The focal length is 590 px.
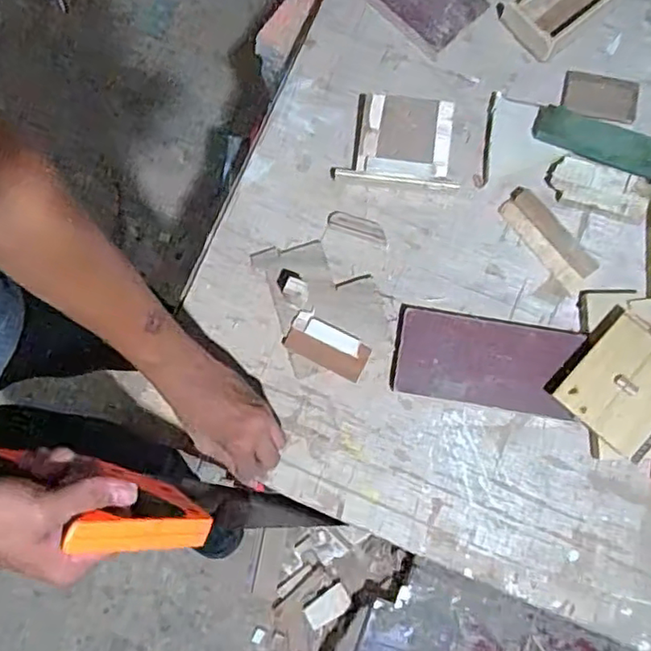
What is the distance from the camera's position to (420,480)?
2.030 ft

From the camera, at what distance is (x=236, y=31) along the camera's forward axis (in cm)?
159.9

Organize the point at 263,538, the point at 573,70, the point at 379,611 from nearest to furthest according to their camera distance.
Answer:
the point at 573,70, the point at 379,611, the point at 263,538

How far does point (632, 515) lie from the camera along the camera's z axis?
607 millimetres

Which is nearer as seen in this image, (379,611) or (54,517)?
(54,517)

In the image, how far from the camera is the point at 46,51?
1611mm

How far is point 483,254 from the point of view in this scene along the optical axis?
0.664 m

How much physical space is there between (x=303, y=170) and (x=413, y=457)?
1.146ft

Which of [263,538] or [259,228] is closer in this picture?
[259,228]

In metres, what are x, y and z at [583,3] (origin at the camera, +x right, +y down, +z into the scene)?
(0.311, -0.387, 0.708)

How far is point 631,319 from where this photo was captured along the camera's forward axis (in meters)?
0.610

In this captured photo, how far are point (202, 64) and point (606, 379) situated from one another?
140.2 cm

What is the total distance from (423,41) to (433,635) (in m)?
1.037

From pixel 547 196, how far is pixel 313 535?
899 mm

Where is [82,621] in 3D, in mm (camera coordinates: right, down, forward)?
(-515, 627, 1247)

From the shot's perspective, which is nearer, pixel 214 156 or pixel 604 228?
pixel 604 228

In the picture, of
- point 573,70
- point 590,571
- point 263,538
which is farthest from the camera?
point 263,538

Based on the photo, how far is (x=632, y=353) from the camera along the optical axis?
598 mm

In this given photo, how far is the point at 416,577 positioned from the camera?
3.856 ft

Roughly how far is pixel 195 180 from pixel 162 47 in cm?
41.6

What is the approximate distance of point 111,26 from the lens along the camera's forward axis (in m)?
1.626

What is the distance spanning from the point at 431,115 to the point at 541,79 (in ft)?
0.526

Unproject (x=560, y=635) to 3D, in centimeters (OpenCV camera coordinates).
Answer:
(45.3, 59.8, 113.5)
